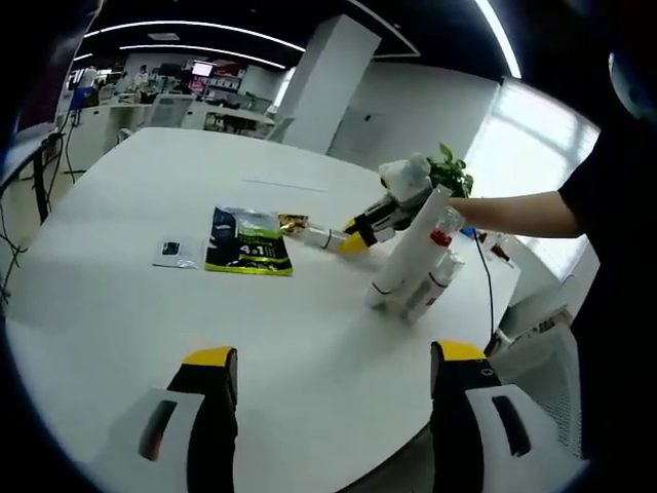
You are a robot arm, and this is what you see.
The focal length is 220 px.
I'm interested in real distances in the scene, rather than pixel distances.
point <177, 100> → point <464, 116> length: 121 inches
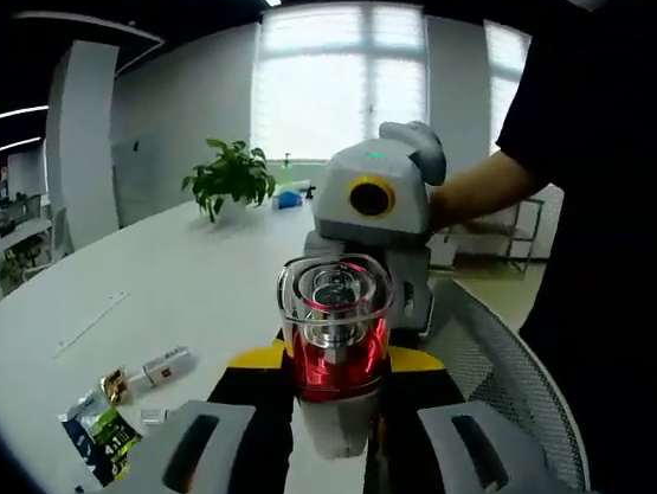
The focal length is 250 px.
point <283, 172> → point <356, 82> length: 53 inches
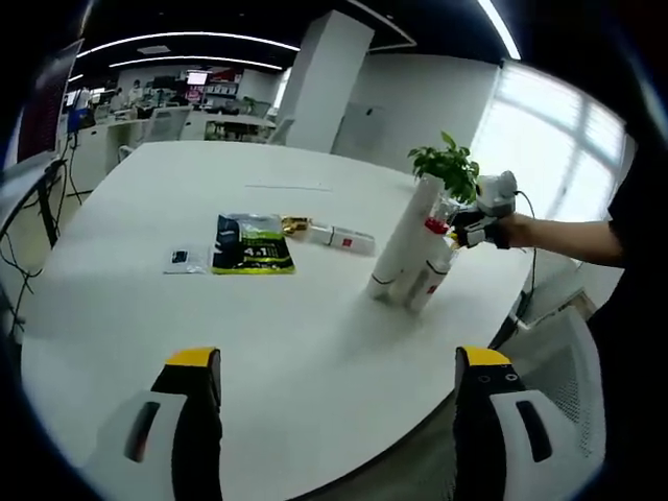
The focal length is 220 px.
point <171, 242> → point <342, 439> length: 13 inches
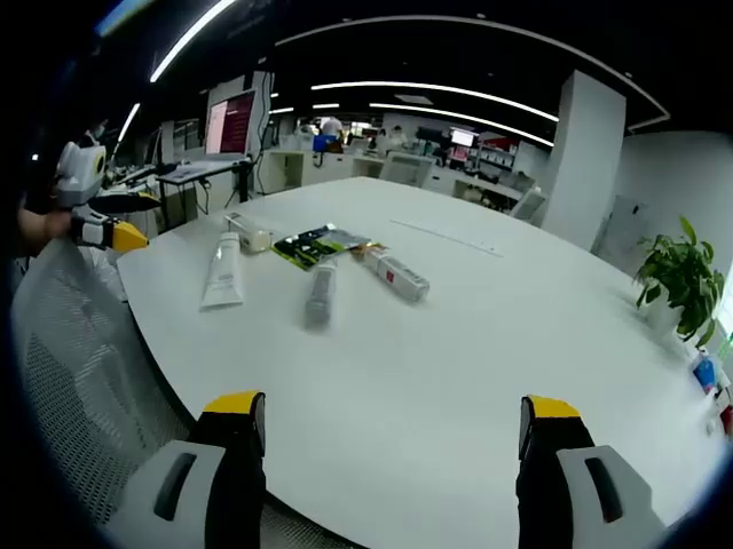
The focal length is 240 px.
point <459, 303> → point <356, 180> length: 37 inches
